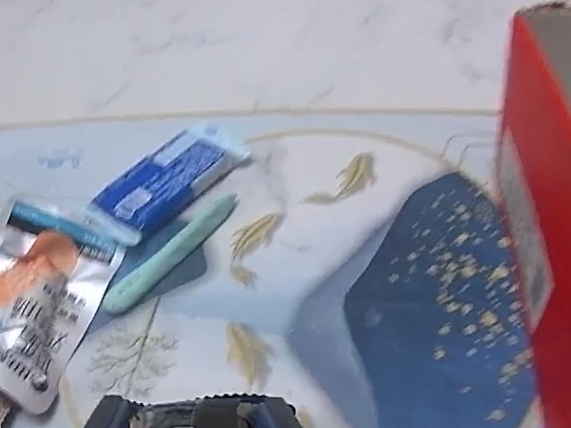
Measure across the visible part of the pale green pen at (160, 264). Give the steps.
True size ≈ 9.5 cm
Edge pixels: (106, 311), (236, 200)
Size in pixels = √((236 - 106)² + (311 - 200)²) = 171 px
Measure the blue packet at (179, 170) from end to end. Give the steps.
True size ≈ 9.4 cm
Edge pixels: (105, 228), (228, 133)
Size in pixels = √((228 - 105)² + (228 - 133)²) = 155 px
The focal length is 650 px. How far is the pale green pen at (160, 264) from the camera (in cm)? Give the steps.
Distance from the camera = focal length · true size / size in pixels = 650 · 9.5 / 171 = 36.1 cm
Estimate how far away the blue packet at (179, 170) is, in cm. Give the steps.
Distance from the camera = focal length · true size / size in pixels = 650 · 9.4 / 155 = 39.4 cm
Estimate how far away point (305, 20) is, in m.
0.47
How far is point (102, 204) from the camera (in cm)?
36.7
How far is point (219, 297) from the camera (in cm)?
32.4
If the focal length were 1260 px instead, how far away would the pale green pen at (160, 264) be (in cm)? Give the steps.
Distance from the camera = focal length · true size / size in pixels = 1260 · 9.5 / 171 = 70.0 cm
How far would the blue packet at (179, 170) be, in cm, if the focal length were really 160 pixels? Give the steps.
Distance from the camera = focal length · true size / size in pixels = 160 · 9.4 / 155 = 9.7 cm
